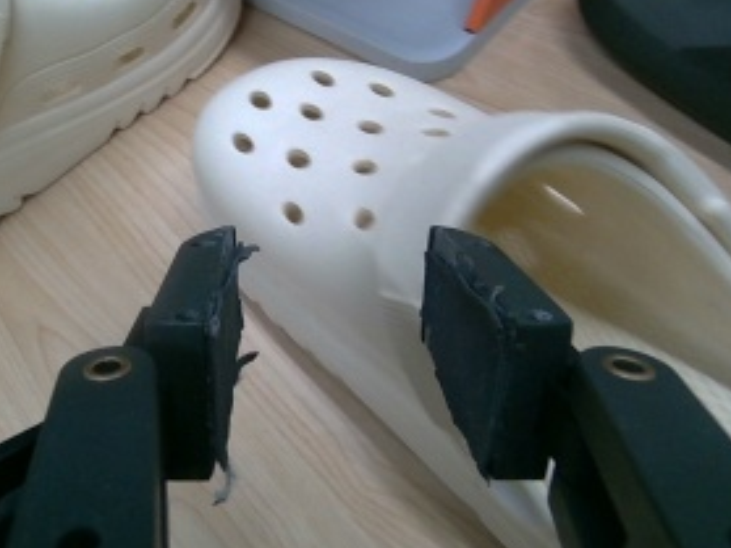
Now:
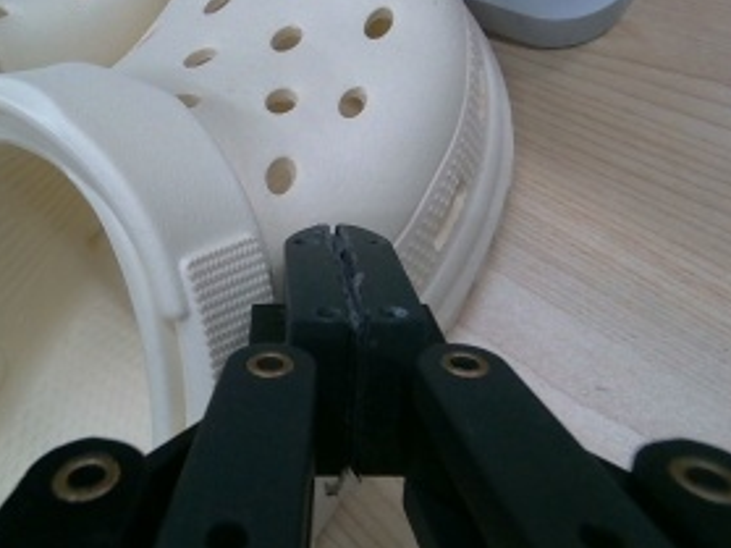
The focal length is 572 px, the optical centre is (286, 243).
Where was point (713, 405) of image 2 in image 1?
hidden
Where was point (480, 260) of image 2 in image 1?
hidden
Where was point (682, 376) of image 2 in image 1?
hidden
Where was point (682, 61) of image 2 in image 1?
[493, 99]
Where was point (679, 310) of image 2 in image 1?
hidden
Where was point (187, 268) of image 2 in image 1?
moved
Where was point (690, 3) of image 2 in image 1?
[507, 63]
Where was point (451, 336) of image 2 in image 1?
hidden
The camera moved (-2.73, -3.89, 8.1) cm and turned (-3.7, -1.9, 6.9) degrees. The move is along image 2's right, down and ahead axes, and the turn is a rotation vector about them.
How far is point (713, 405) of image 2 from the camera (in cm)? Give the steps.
Same point in image 1: hidden, so can't triangulate
Estimated depth ≈ 13.6 cm
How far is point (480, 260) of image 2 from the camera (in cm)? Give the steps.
Same point in image 1: hidden, so can't triangulate
Estimated depth ≈ 16.2 cm
